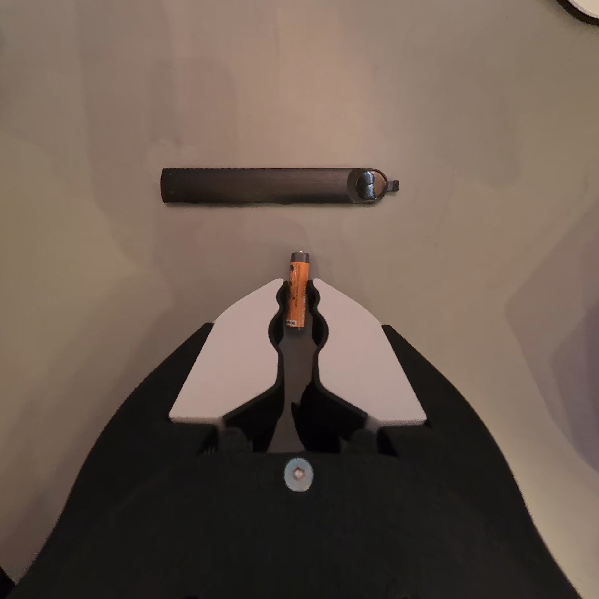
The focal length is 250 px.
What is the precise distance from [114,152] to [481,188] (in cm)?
21.3

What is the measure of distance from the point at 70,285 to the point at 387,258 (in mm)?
193

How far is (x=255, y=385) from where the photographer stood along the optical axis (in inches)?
2.81

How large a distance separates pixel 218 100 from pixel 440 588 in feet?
0.67

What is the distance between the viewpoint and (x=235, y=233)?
0.15m

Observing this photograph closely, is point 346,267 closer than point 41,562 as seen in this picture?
No

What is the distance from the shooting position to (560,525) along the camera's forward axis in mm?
141

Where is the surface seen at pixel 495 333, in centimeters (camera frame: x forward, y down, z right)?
(14.0, 1.9, 10.9)

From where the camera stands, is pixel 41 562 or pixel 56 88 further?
pixel 56 88

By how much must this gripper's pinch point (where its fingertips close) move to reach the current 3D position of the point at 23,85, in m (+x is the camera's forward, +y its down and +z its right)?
(0.009, -0.122, -0.168)

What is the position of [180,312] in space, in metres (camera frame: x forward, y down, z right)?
(0.152, 0.008, -0.072)

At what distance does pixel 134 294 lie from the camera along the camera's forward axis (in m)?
0.15

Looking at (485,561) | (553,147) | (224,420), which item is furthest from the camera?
(553,147)

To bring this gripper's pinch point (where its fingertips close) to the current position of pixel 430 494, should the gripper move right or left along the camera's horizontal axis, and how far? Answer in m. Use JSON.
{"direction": "right", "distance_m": 0.024}

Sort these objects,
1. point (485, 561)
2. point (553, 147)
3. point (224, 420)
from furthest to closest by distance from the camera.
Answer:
point (553, 147)
point (224, 420)
point (485, 561)

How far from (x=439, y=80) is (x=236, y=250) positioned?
0.15m

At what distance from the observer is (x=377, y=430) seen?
0.204ft

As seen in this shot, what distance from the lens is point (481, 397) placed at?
142mm

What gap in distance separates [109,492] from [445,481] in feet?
0.22

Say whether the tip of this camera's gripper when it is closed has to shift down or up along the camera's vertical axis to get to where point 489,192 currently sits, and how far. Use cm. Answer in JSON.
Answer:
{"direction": "up", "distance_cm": 5.0}

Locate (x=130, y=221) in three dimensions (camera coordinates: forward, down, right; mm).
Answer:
(152, -47, -102)

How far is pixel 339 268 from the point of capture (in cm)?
14.5

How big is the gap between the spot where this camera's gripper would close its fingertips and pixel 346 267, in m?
0.03

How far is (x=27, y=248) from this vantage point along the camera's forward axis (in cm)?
15.6

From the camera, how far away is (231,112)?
146 millimetres

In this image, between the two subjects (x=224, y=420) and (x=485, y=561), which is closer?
(x=485, y=561)

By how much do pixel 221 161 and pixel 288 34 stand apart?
0.08m
